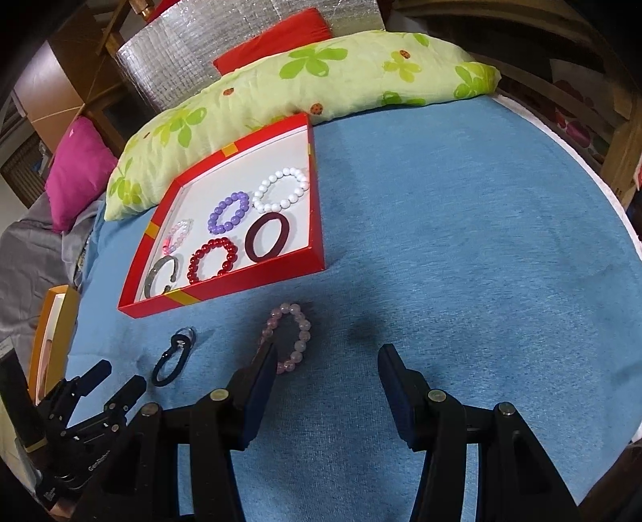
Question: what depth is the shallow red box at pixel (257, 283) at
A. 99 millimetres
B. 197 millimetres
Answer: B.

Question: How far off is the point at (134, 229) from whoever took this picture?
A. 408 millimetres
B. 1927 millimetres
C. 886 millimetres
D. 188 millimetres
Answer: A.

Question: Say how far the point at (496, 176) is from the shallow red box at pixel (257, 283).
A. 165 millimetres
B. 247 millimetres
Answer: B.

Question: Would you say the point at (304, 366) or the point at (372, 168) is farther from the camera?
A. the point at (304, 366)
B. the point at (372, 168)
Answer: B.

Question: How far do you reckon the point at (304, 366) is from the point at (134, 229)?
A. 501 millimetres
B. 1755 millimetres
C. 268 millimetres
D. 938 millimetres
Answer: A.

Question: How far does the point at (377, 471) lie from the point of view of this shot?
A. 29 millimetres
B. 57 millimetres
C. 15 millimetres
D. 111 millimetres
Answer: D.

